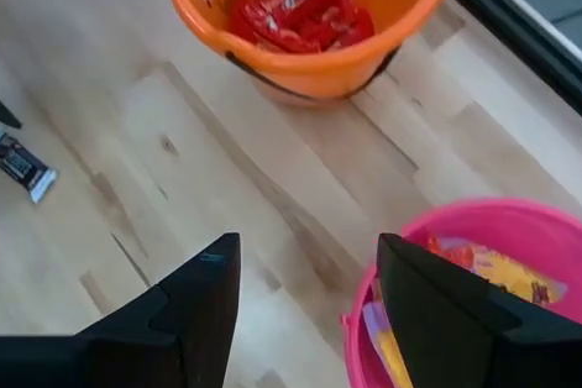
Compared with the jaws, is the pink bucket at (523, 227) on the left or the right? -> right
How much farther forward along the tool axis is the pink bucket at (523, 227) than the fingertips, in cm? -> 10.0
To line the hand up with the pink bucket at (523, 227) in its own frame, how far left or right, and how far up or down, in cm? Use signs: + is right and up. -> [12.1, -4.2]
